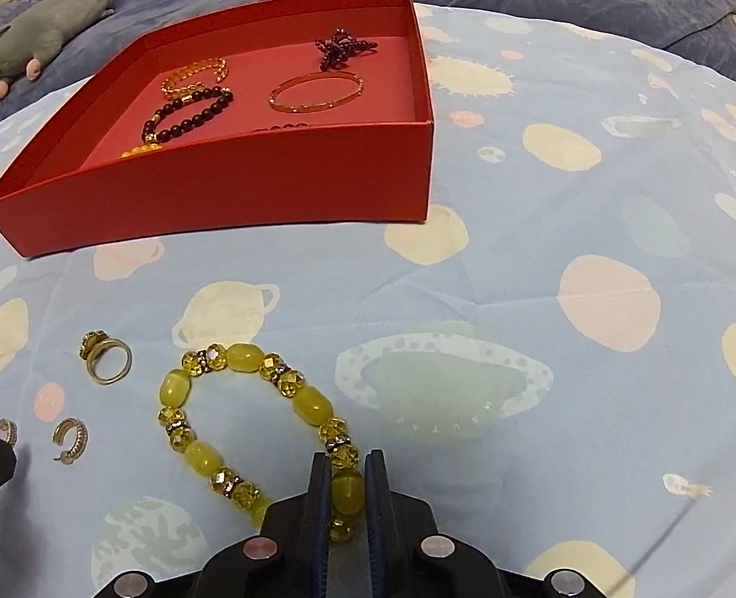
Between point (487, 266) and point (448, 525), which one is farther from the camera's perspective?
point (487, 266)

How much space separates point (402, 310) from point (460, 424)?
0.05 metres

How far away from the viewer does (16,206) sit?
159 mm

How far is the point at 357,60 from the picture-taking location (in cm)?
28.3

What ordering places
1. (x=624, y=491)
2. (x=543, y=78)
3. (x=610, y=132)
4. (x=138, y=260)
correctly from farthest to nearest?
(x=543, y=78), (x=610, y=132), (x=138, y=260), (x=624, y=491)

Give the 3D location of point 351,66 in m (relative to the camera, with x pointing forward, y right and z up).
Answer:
(0.276, -0.010, 0.173)

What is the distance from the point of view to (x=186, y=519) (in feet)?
0.37

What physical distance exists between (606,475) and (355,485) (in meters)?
0.08

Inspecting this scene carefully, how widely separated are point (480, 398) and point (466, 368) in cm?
1.2

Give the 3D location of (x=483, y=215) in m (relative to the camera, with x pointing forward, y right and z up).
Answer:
(0.178, 0.050, 0.038)

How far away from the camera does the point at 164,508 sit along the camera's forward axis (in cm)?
11.6

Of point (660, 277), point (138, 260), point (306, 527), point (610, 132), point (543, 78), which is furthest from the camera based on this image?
point (543, 78)

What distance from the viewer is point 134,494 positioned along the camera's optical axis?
118mm

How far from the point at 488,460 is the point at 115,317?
0.16 m

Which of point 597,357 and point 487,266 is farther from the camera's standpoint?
point 487,266

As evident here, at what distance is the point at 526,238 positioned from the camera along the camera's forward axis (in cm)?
16.9

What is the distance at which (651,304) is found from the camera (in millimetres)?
147

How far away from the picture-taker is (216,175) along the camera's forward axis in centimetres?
15.7

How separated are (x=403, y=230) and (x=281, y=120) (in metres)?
0.12

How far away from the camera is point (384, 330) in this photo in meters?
0.15

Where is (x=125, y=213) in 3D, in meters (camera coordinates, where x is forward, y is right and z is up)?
(0.172, -0.112, 0.044)

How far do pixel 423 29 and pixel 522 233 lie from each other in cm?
25.6

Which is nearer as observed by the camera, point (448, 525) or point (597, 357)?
point (448, 525)
